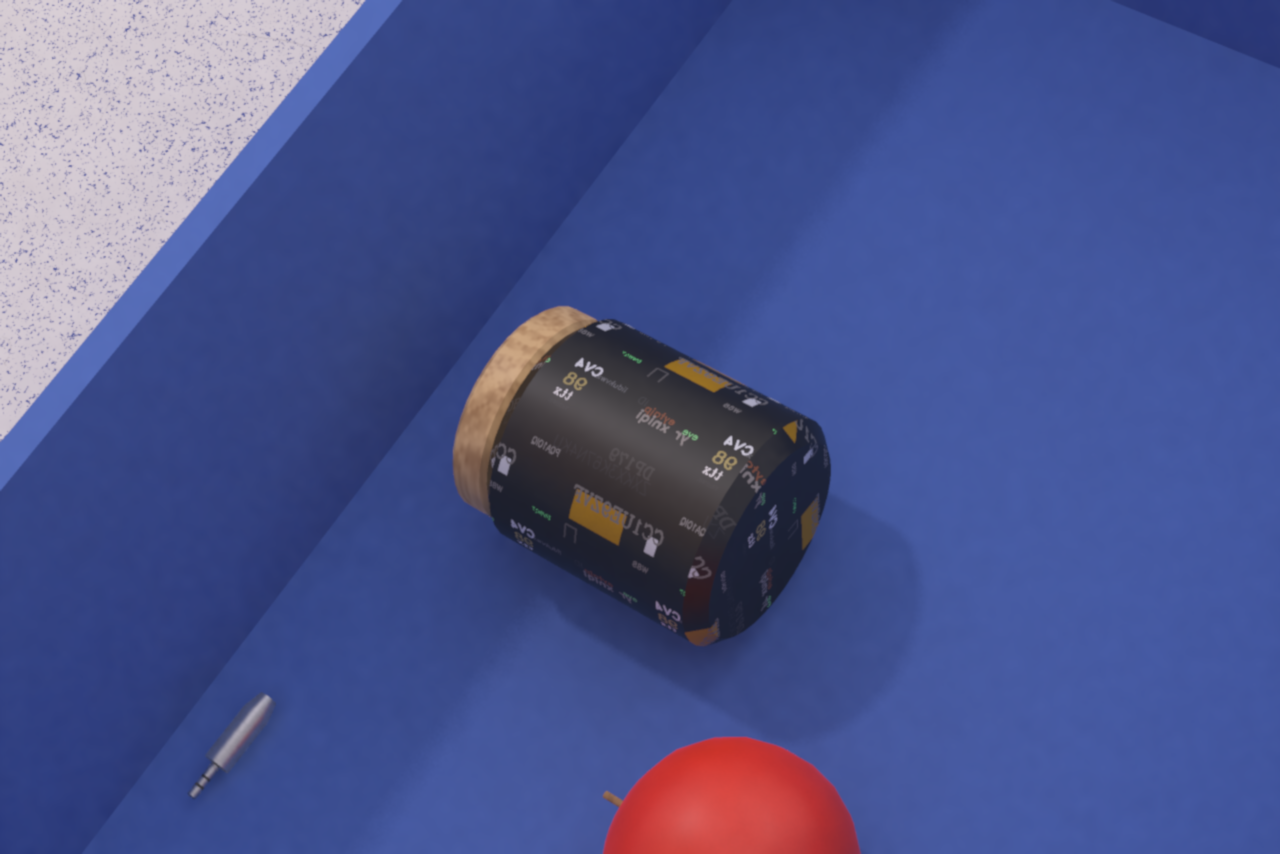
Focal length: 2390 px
- For this image, is the jar at pixel <642, 472> less than 100 centimeters away from the camera? Write 1 for yes and 0 for no.
- 1
- What's the distance from my viewpoint to the plug at pixel <235, 739>?
- 82.1 centimeters
- How far into the scene is the point at <116, 853>, counting from the camera?
- 82.0 centimeters
- Could you estimate how far the point at <261, 343> is from the camera?
- 77.6 centimeters
- What is the distance between the camera and the point at <380, 41>?
- 75.7 centimeters
- How far is the point at <576, 17> from me, looking through this camera?
- 85.0 centimeters
- What's the camera depth reading for the point at <1256, 153>?
- 86.6 centimeters
